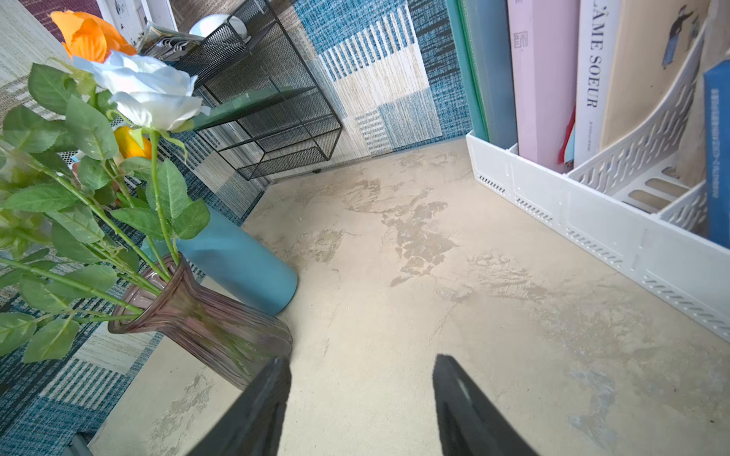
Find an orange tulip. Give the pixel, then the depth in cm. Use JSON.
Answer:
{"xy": [132, 143], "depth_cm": 30.7}

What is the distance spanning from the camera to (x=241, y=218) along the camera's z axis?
884 mm

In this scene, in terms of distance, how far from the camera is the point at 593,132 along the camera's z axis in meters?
0.292

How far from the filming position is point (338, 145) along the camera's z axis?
73.8 centimetres

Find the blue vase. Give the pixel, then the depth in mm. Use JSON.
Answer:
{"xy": [236, 268], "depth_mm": 414}

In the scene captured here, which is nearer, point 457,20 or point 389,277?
point 457,20

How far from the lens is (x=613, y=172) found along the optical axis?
1.002 ft

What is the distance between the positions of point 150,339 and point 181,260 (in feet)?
1.757

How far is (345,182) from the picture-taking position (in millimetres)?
677

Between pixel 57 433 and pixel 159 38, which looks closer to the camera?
pixel 159 38

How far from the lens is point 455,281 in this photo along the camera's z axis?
0.362 m

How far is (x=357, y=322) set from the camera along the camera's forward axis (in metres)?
0.394

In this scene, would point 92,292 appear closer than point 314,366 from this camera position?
Yes

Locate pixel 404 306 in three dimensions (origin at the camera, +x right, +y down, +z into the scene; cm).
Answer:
(6.4, 11.0, 37.4)

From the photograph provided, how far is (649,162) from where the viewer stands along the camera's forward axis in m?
0.317

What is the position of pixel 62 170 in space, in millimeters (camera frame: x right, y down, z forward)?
(-319, -55, 273)

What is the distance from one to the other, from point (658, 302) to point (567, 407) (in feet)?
0.440

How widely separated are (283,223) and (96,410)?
0.557 m

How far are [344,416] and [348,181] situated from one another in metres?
0.489
